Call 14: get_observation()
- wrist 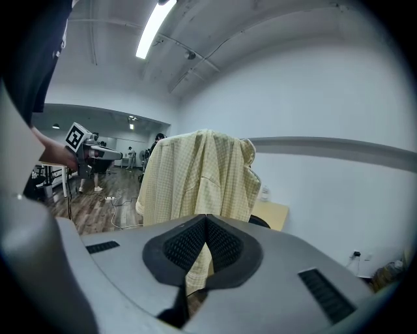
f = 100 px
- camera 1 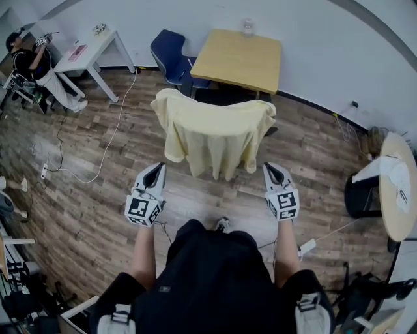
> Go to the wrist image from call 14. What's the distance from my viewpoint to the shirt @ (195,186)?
about 0.18 metres
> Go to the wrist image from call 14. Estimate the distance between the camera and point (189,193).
about 0.18 metres
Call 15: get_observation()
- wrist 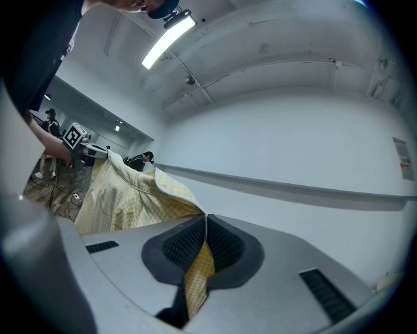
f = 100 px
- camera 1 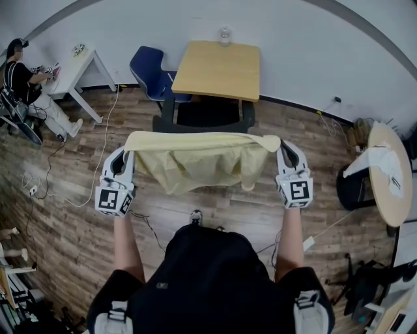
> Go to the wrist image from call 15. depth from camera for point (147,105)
about 2.42 metres
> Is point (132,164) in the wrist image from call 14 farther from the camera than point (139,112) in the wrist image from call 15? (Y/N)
Y
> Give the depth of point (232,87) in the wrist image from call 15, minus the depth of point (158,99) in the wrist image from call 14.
-0.87 metres
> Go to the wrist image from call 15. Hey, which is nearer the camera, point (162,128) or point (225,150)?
point (225,150)
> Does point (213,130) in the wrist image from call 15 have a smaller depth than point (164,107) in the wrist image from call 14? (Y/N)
Y
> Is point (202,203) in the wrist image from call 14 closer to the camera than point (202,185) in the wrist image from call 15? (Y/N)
Y
